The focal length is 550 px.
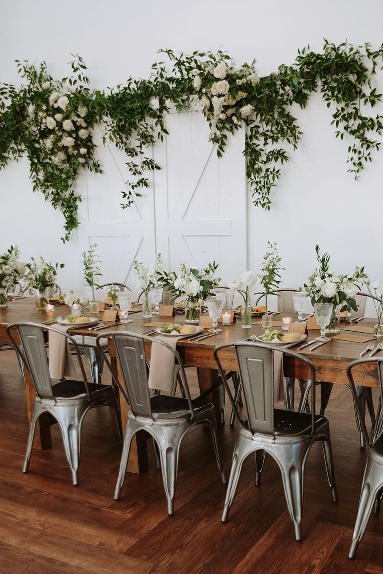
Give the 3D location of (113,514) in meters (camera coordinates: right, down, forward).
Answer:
(-0.39, 1.15, 2.79)

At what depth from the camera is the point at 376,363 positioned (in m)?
2.48

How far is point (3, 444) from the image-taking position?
12.3ft

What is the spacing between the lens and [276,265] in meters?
5.87

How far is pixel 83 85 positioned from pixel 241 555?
18.7 feet

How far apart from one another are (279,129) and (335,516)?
152 inches

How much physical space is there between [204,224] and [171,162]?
2.61 feet

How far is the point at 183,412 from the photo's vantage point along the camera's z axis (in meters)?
2.93

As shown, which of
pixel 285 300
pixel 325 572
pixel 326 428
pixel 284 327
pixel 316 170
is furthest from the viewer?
pixel 316 170

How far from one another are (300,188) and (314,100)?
84 cm

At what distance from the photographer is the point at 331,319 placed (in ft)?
10.4

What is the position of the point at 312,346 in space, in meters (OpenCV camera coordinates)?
(0.61, 0.30, 2.82)

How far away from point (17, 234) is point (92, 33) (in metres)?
2.74

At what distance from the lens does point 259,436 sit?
2.61m

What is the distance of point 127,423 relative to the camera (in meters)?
3.04

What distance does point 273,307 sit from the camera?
5602 mm

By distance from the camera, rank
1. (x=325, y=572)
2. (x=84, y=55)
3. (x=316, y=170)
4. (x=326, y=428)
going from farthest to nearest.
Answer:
(x=84, y=55), (x=316, y=170), (x=326, y=428), (x=325, y=572)

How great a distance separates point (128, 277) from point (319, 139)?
2.71 meters

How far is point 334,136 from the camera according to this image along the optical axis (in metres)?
5.29

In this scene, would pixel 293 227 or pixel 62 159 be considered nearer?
pixel 293 227

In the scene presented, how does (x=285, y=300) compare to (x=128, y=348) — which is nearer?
(x=128, y=348)

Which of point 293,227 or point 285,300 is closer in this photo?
point 285,300

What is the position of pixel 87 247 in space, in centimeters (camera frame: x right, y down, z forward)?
(-129, -49, 691)
